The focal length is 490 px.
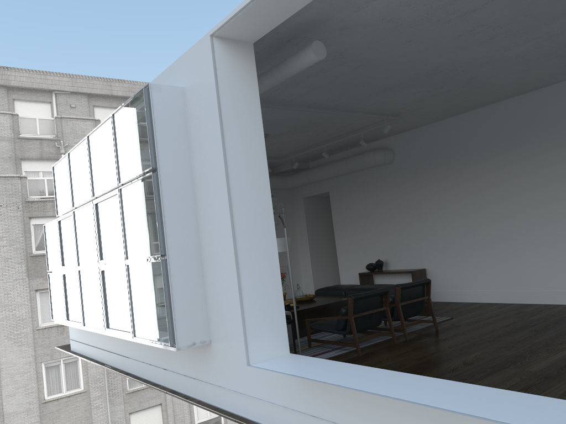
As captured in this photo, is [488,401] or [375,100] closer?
[488,401]

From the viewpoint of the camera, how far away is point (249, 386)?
3932 millimetres

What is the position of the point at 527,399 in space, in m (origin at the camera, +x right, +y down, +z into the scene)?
(1.03, 0.79, 2.06)

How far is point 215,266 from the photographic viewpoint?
4.27 m

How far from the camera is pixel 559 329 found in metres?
5.71

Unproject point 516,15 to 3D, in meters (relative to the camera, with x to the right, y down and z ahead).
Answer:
(2.18, -1.83, 4.57)

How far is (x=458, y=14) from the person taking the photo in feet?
14.4

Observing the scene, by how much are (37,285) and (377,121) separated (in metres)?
10.7

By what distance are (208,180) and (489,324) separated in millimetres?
4390

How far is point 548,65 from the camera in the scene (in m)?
6.22

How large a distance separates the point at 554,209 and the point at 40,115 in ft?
44.3

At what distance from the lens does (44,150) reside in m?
14.3

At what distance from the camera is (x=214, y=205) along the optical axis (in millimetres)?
4221

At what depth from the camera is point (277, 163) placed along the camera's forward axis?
11218 millimetres

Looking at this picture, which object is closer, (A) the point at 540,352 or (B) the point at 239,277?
(B) the point at 239,277

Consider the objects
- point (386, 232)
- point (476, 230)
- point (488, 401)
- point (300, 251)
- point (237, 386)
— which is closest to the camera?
point (488, 401)

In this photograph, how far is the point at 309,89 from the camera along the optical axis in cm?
602

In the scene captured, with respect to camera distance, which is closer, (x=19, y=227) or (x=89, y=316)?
(x=19, y=227)

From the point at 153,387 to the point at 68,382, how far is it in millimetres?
10226

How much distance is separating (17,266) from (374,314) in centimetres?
1134

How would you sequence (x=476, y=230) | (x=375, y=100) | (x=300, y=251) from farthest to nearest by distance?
(x=300, y=251)
(x=476, y=230)
(x=375, y=100)

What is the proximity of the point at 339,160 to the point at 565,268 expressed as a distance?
4.70 m

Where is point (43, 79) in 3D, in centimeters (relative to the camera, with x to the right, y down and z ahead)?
(-711, -393, 1454)
